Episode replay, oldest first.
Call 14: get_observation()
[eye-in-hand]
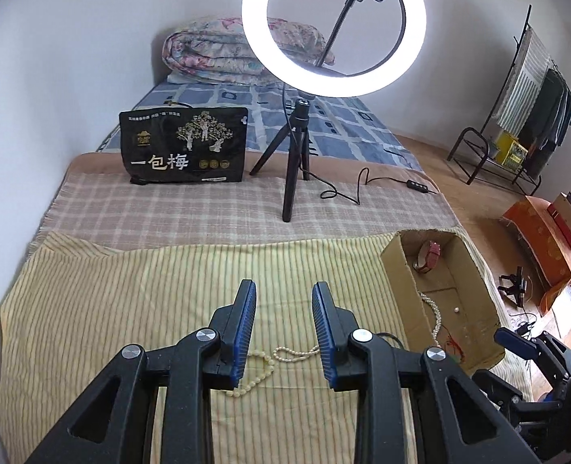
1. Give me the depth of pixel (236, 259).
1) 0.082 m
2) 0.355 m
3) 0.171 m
2)
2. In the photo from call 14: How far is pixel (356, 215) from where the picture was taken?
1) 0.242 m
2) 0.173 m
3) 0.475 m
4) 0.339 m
3)
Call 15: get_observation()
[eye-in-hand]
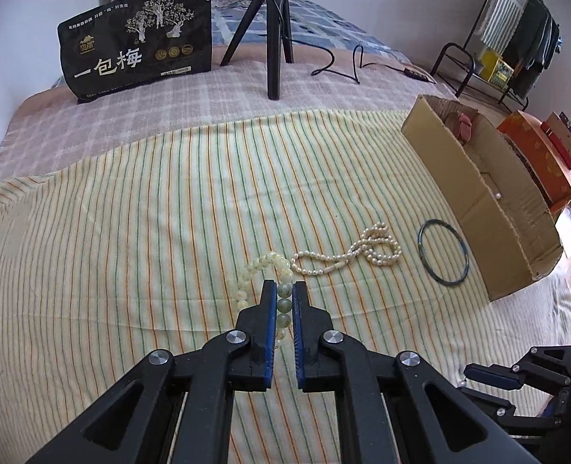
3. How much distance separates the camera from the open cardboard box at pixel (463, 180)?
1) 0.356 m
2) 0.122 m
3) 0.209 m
3)
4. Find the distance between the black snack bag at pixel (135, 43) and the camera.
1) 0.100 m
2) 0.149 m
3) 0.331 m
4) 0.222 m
4)
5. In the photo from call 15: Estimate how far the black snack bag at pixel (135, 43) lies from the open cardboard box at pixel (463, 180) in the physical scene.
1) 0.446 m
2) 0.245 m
1)
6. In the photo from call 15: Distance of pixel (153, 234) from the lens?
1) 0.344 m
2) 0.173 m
2)
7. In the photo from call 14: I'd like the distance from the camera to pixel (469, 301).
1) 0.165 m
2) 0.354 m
2)
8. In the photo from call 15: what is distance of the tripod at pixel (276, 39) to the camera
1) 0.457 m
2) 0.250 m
2)
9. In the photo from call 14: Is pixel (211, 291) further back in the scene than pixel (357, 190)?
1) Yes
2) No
2)
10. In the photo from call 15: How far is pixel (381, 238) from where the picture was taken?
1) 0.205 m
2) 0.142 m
1)
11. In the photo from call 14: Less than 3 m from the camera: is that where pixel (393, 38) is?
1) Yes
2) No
1)
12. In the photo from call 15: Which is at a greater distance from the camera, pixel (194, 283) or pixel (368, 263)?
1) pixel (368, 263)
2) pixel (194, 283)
1)
